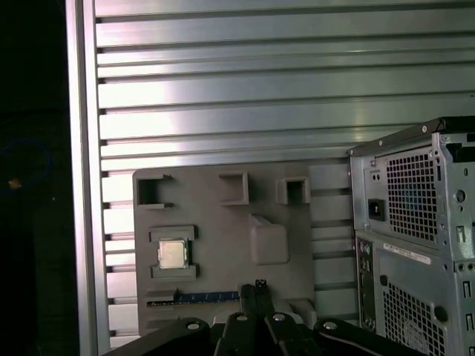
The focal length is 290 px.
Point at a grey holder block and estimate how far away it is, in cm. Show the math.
Location: (269, 244)
Edges: (251, 240), (286, 238)
Size in pixels = sqrt((286 - 251)^2 + (240 - 238)^2) = 35 px
Real size ≈ 2.7 cm
Distance from the camera = focal length * real size / size in pixels = 290 * 2.7 / 35 = 22.4 cm
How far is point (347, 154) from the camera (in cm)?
37.7
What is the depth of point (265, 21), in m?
0.38
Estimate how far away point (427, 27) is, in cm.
38.7
